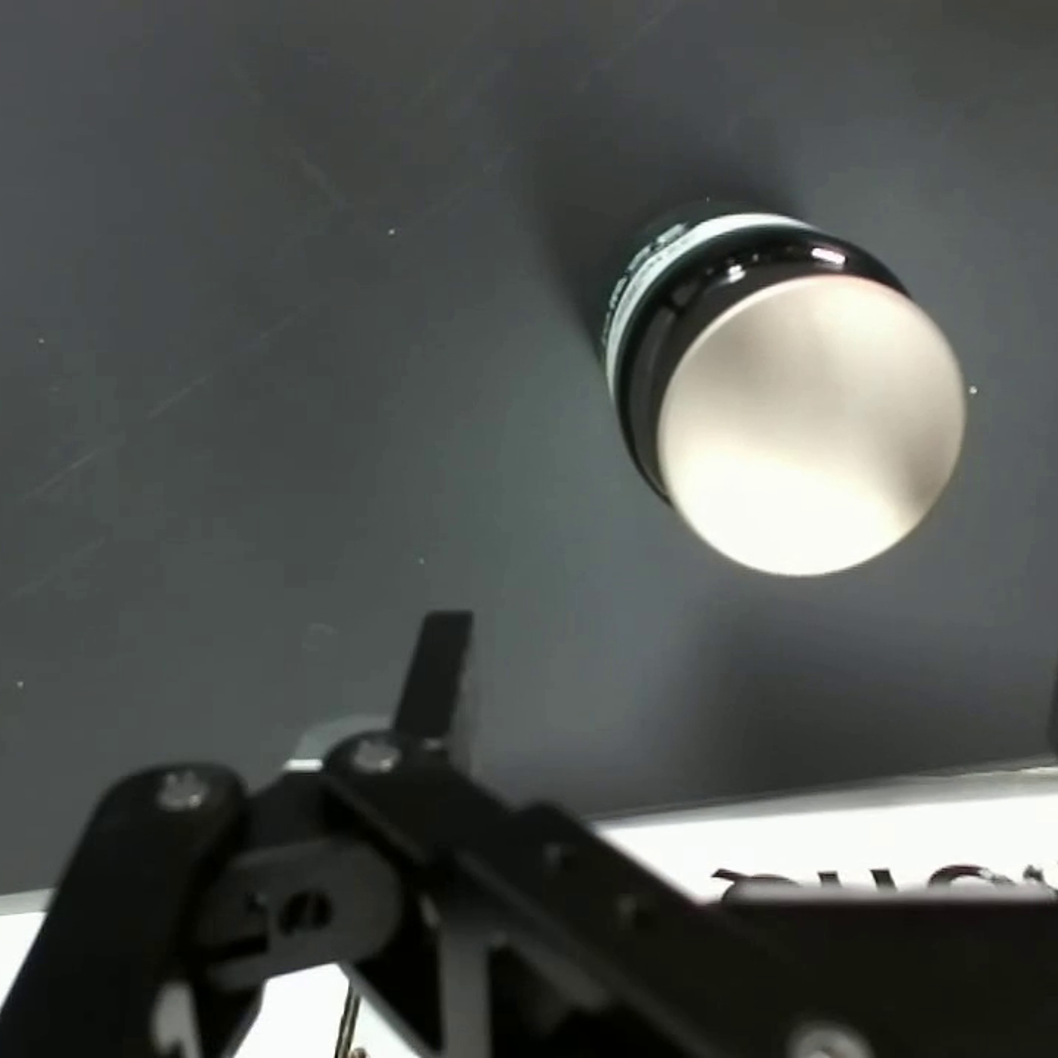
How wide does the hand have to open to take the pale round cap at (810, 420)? 5.3 centimeters.
